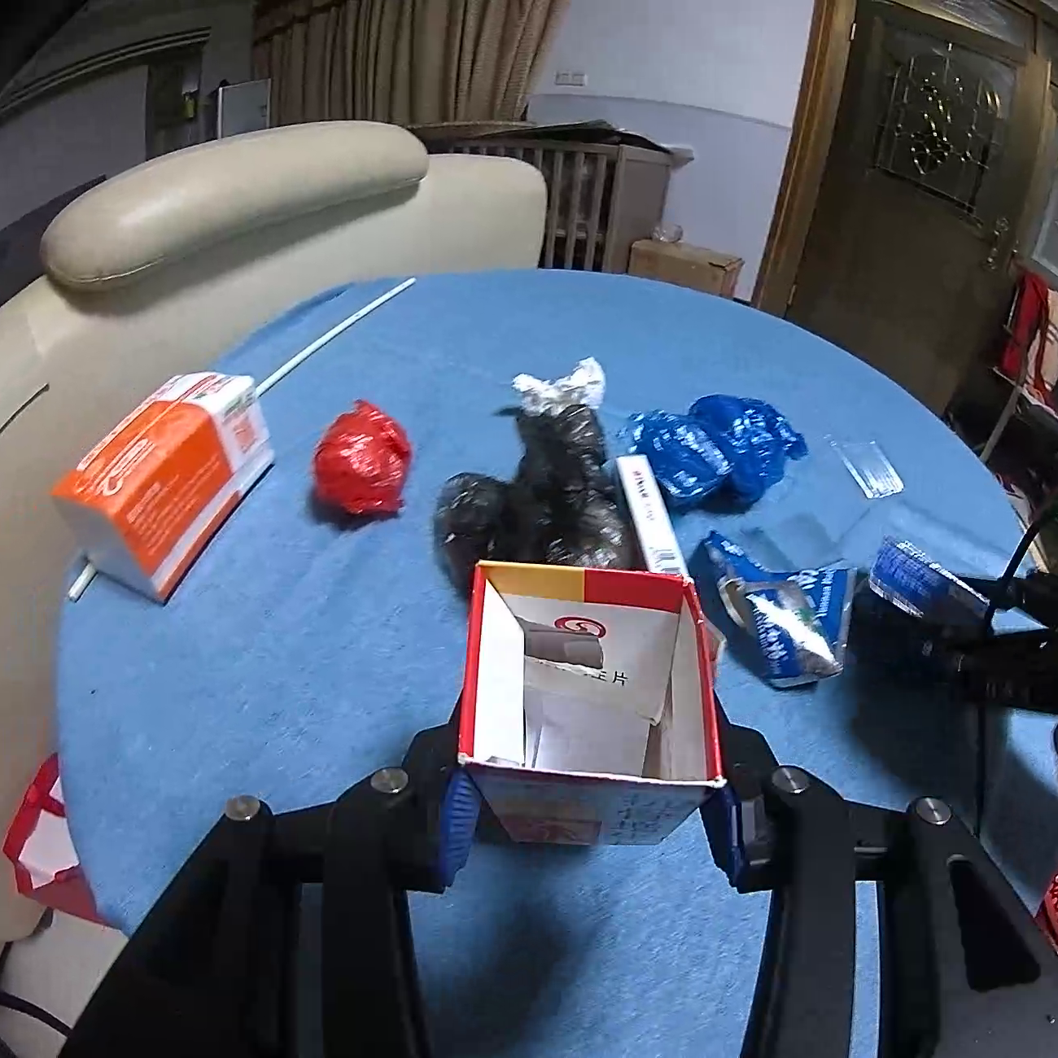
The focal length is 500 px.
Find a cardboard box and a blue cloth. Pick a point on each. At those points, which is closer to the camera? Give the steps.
Cardboard box: at (604, 633), depth ≈ 11.9 cm
Blue cloth: at (309, 640), depth ≈ 21.2 cm
Compare the depths: 11.9 < 21.2
Closer to the camera: cardboard box
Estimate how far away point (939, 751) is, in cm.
19.9
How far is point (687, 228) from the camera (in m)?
2.13
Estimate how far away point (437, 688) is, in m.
0.21
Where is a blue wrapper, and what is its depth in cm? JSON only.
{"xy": [797, 615], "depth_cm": 22.0}
